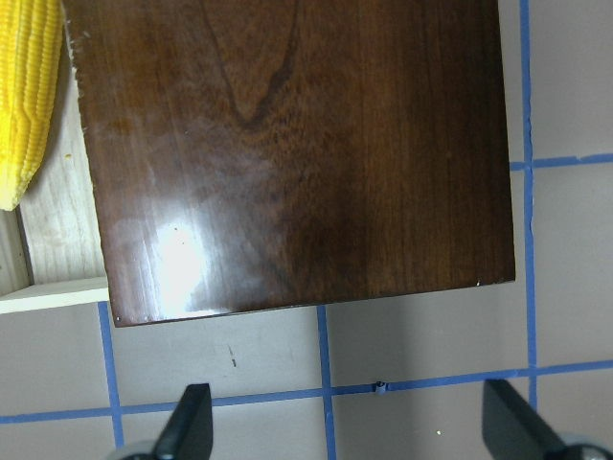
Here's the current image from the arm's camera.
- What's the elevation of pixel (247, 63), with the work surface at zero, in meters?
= 0.213
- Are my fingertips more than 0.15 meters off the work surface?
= yes
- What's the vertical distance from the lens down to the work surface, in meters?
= 0.489
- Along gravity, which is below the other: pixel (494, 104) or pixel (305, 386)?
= pixel (305, 386)
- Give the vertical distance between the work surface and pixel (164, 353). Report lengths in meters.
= 0.000
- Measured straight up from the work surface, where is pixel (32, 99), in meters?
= 0.041
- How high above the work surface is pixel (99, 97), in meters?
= 0.212
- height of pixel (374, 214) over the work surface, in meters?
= 0.215
